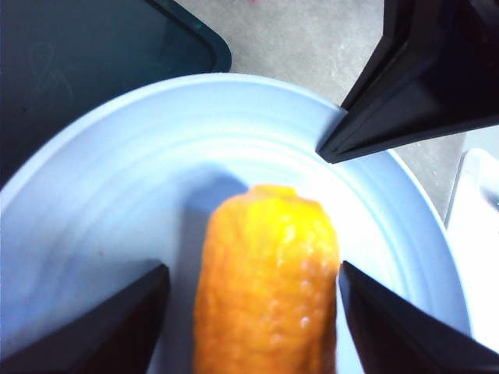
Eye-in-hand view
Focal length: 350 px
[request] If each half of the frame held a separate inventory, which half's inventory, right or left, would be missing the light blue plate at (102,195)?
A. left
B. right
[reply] B
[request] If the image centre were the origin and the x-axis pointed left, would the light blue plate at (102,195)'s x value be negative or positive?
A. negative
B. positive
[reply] B
